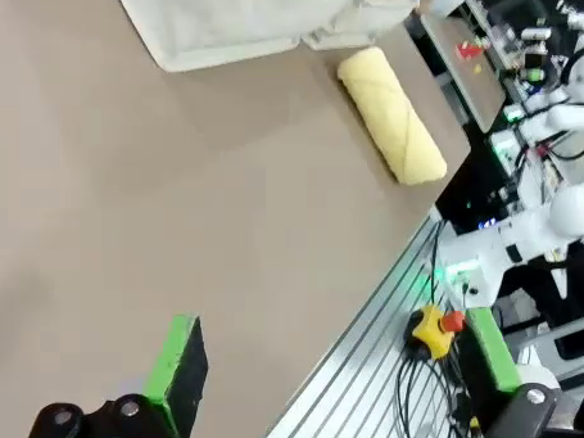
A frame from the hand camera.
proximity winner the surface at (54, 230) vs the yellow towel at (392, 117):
The surface at (54, 230).
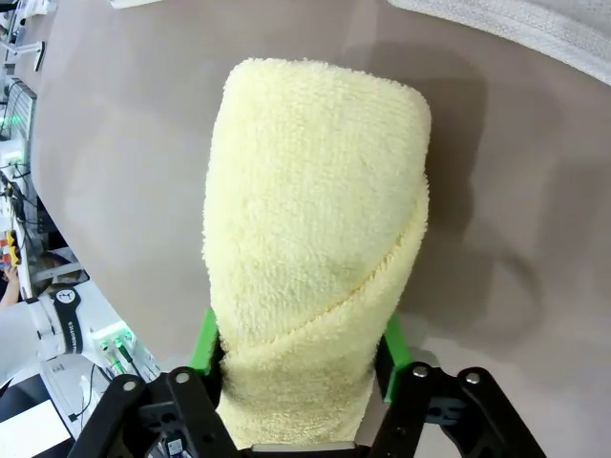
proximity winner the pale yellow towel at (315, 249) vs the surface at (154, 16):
The pale yellow towel at (315, 249).
